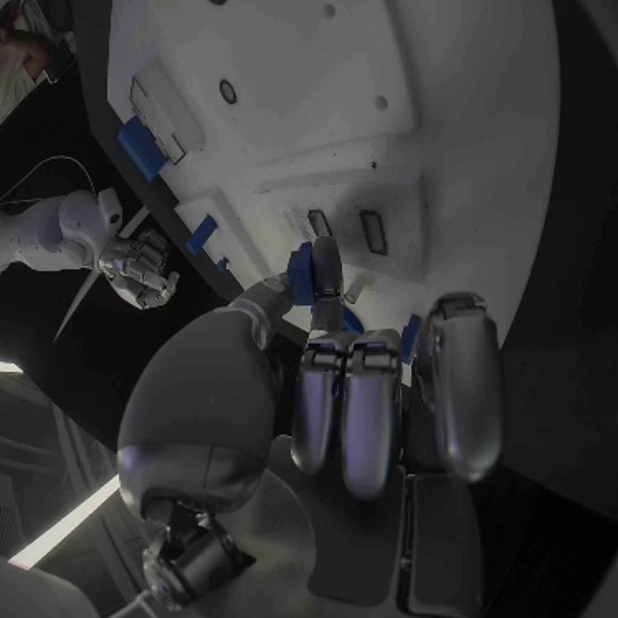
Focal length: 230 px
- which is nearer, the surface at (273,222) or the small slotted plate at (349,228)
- the small slotted plate at (349,228)
